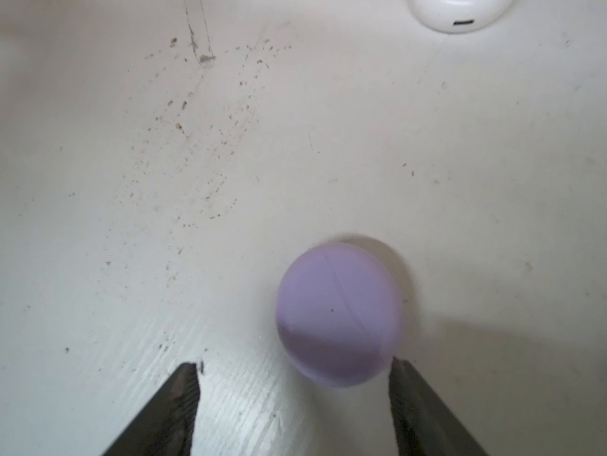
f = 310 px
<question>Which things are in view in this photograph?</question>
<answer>In view are a round purple object, a glossy white rounded object, two dark gripper fingers and a scuffed white surface.</answer>
<question>depth of point 584,272
[cm]</question>
<answer>Estimated at 12.1 centimeters.</answer>
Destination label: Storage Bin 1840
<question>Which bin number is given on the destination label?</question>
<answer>Bin 1840</answer>
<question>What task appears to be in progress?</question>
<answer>Possibly picking up a round purple object.</answer>
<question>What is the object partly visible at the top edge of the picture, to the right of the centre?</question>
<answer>It is a glossy white rounded object with a small dark mark, cut off by the edge of the picture.</answer>
<question>Depth of the scuffed white table at 30,173 minus depth of point 403,354? [cm]</question>
<answer>It's 6.9 centimeters farther away.</answer>
<question>Which of these is closer to the viewer: point 398,414 or point 133,51?</question>
<answer>Point 398,414 sits closer.</answer>
<question>I want to know how far point 27,353 is from the camera. [cm]</question>
<answer>16.6 centimeters or so.</answer>
